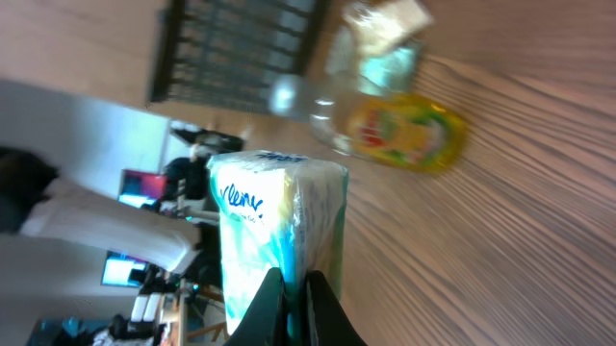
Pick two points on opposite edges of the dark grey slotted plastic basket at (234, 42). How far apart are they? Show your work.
Actual size ≈ 27.2 cm
Opposite edges: (158, 43), (310, 58)
Apparent size = √((310 - 158)² + (58 - 43)²) = 153 px
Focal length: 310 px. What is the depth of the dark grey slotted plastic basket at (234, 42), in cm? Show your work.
Distance from the camera = focal length × actual size / apparent size = 310 × 27.2 / 153 = 55.1 cm
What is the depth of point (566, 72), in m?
0.206
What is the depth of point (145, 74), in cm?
84.4
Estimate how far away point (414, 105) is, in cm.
24.2
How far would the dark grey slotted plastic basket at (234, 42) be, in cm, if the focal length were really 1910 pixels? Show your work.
Distance from the camera = focal length × actual size / apparent size = 1910 × 27.2 / 153 = 339.6 cm
